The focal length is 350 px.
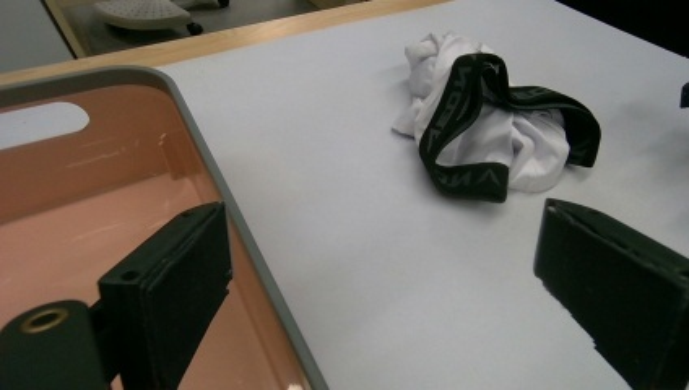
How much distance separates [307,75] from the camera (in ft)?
1.252

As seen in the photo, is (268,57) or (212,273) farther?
(268,57)

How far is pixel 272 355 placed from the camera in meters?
0.186

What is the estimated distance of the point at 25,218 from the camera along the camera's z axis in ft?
0.780

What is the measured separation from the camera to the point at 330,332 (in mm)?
203

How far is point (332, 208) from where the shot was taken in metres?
0.263

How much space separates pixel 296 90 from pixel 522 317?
284 millimetres

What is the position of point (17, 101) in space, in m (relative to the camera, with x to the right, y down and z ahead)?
(-0.186, -0.053, 0.199)

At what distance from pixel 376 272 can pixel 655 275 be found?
17.7 centimetres

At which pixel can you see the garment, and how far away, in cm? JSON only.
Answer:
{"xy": [486, 129], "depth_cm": 27.8}

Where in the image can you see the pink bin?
(186, 161)

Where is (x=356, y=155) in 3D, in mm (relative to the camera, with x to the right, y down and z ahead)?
(12, -34, 303)

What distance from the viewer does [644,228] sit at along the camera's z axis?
26.8 cm

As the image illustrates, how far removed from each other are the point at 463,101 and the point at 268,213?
16.3cm

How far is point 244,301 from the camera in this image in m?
0.205

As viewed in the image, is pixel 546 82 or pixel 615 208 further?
pixel 546 82

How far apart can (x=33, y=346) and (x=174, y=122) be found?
0.205 meters

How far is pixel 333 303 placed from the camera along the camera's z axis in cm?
21.5

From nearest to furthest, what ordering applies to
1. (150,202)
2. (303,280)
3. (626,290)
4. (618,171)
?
(626,290) → (303,280) → (150,202) → (618,171)
